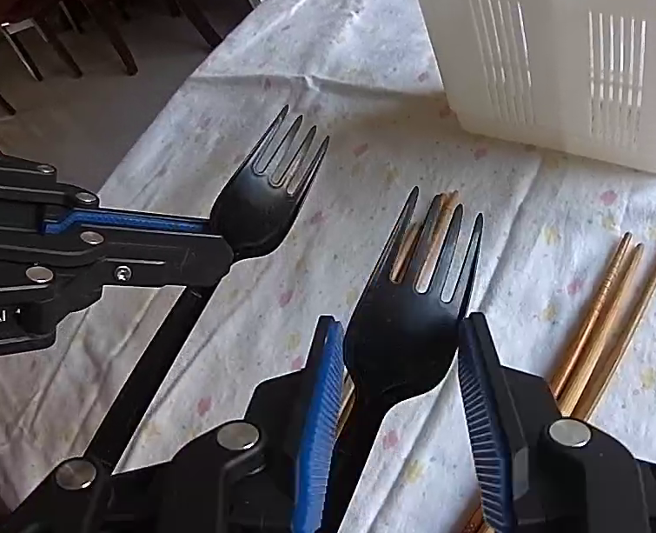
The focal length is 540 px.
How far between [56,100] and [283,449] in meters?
2.647

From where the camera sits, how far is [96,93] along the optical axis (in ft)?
6.813

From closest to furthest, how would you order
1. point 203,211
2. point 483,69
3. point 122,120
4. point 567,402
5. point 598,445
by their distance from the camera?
point 598,445 < point 567,402 < point 483,69 < point 203,211 < point 122,120

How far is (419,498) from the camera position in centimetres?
20.2

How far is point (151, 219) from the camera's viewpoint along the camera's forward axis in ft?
0.554

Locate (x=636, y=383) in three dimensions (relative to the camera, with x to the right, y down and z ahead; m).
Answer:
(0.124, 0.051, 0.190)

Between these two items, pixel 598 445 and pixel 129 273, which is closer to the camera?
pixel 598 445

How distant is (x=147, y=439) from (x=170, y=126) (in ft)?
0.812

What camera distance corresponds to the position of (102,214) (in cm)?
16.2

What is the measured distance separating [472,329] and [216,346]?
18.7cm

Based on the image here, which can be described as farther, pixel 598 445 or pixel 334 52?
pixel 334 52

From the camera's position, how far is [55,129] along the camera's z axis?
206.8 cm

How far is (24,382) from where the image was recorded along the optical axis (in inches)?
12.53

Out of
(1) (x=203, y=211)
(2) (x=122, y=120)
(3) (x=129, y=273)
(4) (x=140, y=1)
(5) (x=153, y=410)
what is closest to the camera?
(3) (x=129, y=273)

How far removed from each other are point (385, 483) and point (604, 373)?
0.100 meters

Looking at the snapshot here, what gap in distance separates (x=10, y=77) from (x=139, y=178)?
125.34 inches

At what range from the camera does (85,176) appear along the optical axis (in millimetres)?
1744

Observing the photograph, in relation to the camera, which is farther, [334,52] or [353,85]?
[334,52]

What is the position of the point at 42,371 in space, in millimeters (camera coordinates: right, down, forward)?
(-191, 74, 317)

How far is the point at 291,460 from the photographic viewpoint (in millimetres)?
82

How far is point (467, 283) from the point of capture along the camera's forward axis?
13.1 centimetres

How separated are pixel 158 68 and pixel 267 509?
2.166 m

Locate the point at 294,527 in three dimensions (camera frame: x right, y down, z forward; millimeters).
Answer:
(-6, 38, 72)
